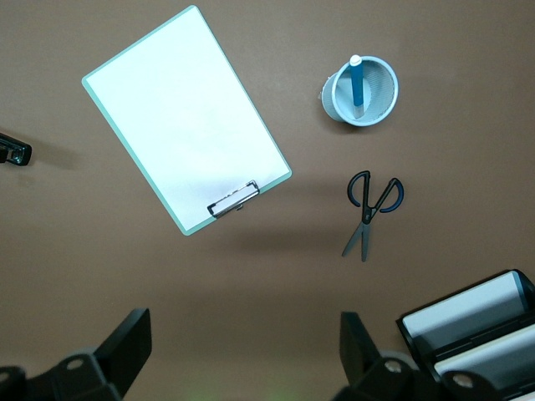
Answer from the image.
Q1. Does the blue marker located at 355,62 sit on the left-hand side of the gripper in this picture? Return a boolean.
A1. False

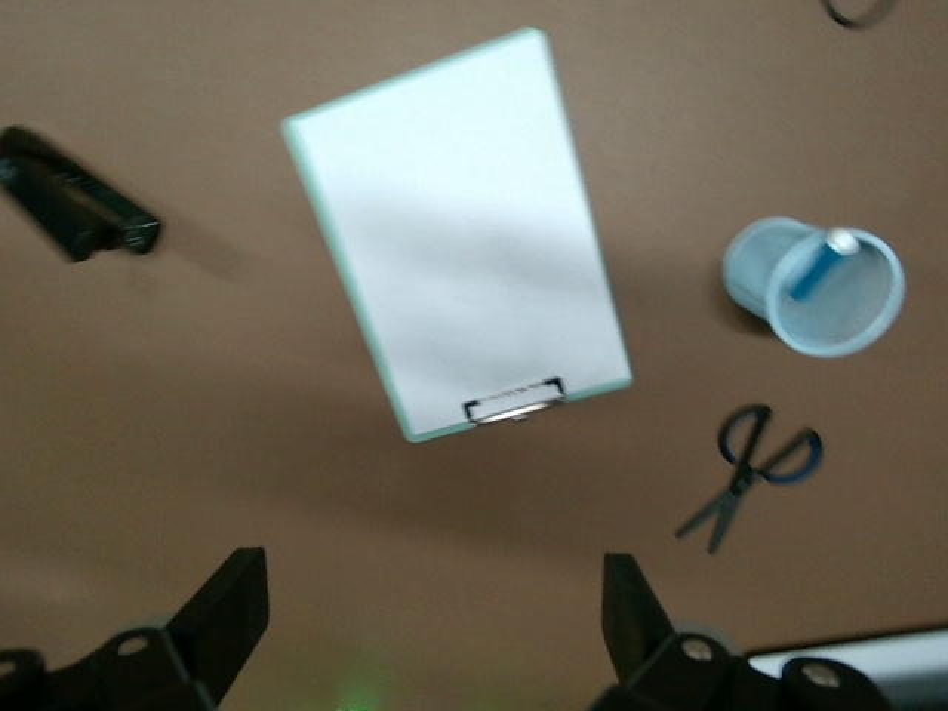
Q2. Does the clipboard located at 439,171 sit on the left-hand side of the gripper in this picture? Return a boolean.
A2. True

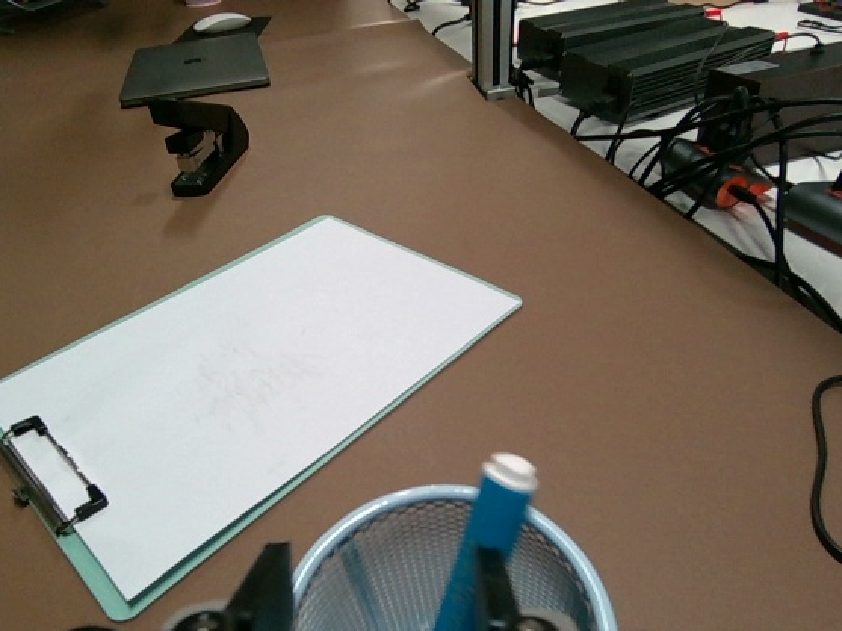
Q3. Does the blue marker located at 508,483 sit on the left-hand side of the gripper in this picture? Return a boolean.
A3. False

